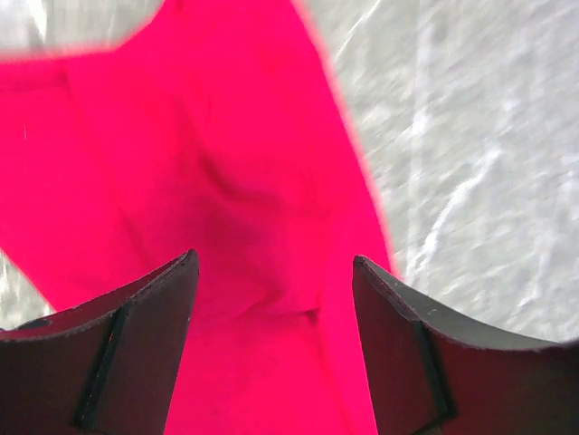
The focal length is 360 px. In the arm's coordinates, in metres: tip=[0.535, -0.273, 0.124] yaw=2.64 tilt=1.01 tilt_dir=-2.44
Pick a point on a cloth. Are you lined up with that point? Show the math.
Cloth: pixel (197, 136)
Where the gripper would land if lowered vertically: (203, 249)
Gap right in the picture ~ -0.008 m
Gap up in the picture ~ 0.074 m
Picture right, in the arm's axes = (cos(yaw), sin(yaw)) = (cos(2.64), sin(2.64)) = (-0.877, 0.481)
Picture up, in the arm's axes = (-sin(yaw), cos(yaw)) = (-0.481, -0.877)
Move = gap right * picture right + gap up * picture up = -0.008 * (-0.877, 0.481) + 0.074 * (-0.481, -0.877) = (-0.029, -0.069) m
New position = tip + move = (0.535, -0.273) + (-0.029, -0.069) = (0.506, -0.342) m
Distance to move = sqrt((-0.029)**2 + (-0.069)**2) = 0.075 m
Lined up (within 0.02 m)? 0.075 >= 0.02, so no
